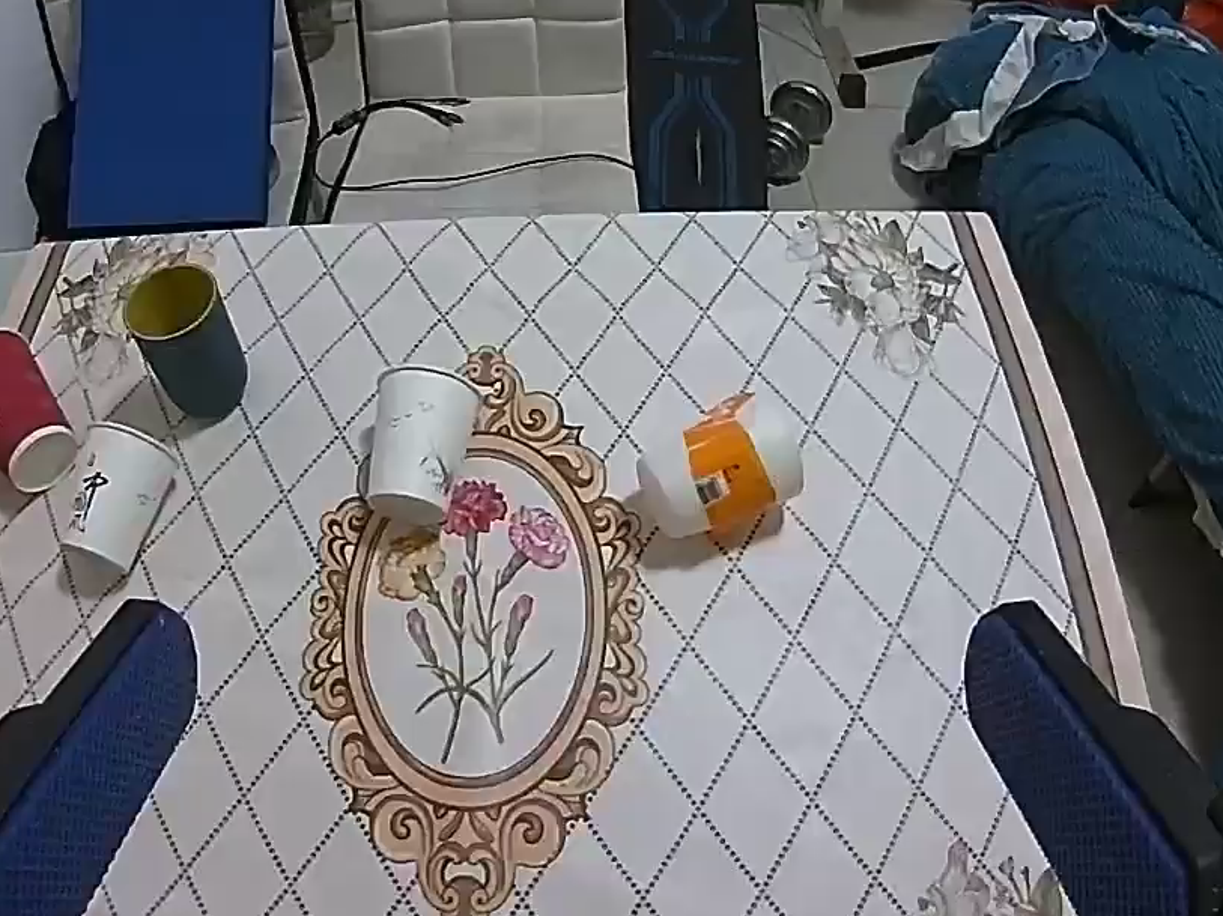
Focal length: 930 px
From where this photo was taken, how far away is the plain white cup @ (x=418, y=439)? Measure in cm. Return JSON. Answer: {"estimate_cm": 57.7}
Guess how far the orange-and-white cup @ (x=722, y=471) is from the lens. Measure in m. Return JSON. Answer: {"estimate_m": 0.553}
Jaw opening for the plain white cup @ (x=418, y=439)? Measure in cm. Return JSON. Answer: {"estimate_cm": 6.2}
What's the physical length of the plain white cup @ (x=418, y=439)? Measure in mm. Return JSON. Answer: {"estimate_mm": 106}
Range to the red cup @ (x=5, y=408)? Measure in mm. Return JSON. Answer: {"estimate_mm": 583}
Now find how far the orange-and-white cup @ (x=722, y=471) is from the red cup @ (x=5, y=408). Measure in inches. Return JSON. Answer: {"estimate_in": 20.0}
